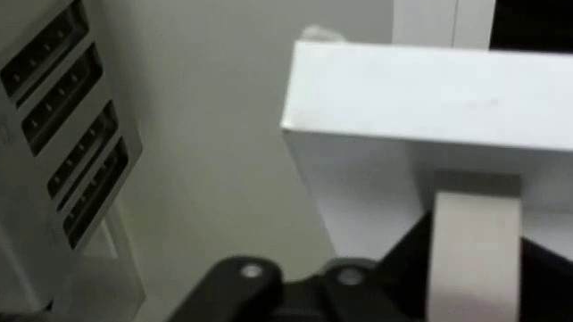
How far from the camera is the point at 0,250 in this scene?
0.54m

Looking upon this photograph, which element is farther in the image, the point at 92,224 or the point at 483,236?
the point at 92,224

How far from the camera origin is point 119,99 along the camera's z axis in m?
0.70

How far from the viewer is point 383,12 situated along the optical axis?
68.6 centimetres

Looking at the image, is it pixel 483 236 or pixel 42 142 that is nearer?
pixel 483 236

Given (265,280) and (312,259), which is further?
(312,259)

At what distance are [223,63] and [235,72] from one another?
1.7cm

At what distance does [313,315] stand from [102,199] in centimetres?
60.7

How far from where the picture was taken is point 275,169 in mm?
843

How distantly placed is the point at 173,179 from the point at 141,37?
207 millimetres

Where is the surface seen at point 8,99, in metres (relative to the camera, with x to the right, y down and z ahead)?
(-0.215, -0.048, 0.522)

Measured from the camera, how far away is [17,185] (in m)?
0.54

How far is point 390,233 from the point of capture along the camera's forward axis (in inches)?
6.60

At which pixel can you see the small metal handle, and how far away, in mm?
(477, 244), 129 mm

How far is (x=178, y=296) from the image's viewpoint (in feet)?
3.37

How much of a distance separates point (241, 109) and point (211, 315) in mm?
688

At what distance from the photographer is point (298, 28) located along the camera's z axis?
0.71 metres

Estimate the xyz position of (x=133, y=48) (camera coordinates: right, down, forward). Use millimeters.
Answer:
(-175, -129, 764)
